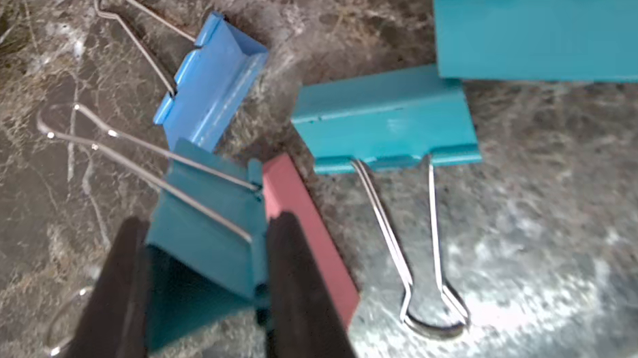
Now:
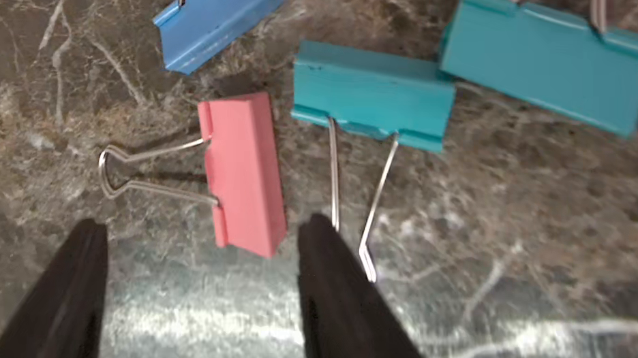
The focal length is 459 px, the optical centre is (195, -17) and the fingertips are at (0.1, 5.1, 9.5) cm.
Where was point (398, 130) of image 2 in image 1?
[428, 150]
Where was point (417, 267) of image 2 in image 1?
[509, 292]
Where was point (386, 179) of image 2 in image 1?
[437, 205]
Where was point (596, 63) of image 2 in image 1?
[606, 7]
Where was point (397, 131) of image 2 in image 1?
[427, 151]
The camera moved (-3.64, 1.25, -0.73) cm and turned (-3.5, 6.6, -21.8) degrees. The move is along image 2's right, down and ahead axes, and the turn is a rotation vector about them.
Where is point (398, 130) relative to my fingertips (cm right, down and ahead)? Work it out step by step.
Match in image 1: (428, 150)
Lens distortion: small
Corrected for the turn = (428, 150) rotated by (3.5, -6.6, 21.8) degrees = (294, 173)
Parallax in x = 294 − 398 = -104 px
Pixels from centre = 294 − 195 = 99 px
Depth = (focal length × move right − pixels from centre × move ahead) ÷ parallax = (459 × (-3.64) − 99 × (-0.73)) ÷ (-104) = (-1670.76 − (-72.27)) ÷ (-104) = -1598.49 ÷ (-104) = 15.4 cm
Right of the camera ≈ 6.8 cm
Down from the camera ≈ 4.6 cm
From the fingertips = (right, down, depth) − fingertips = (6.8, 4.6, 15.4) − (0.1, 5.1, 9.5) = (6.7, -0.5, 5.9) cm
Between the fingers? no
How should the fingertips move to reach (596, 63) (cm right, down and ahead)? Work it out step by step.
Match in image 1: (606, 7)
Lens distortion: small
Corrected for the turn = (606, 7) rotated by (3.5, -6.6, 21.8) degrees = (488, 106)
Parallax in x = 488 − 596 = -108 px
Pixels from centre = 488 − 195 = 293 px
Depth = (focal length × move right − pixels from centre × move ahead) ÷ parallax = (459 × (-3.64) − 293 × (-0.73)) ÷ (-108) = (-1670.76 − (-213.89)) ÷ (-108) = -1456.87 ÷ (-108) = 13.5 cm
Right of the camera ≈ 11.8 cm
Down from the camera ≈ 2.2 cm
From the fingertips = (right, down, depth) − fingertips = (11.8, 2.2, 13.5) − (0.1, 5.1, 9.5) = (11.7, -2.9, 4.0) cm
Between the fingers? no
